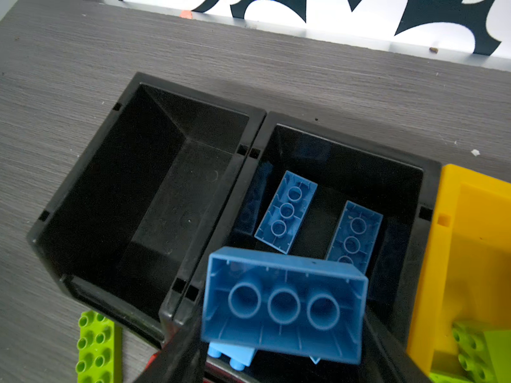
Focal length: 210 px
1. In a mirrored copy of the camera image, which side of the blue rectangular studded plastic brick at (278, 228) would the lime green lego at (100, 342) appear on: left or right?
right
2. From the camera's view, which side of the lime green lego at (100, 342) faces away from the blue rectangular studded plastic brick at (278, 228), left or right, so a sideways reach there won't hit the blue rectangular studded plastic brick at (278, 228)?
left
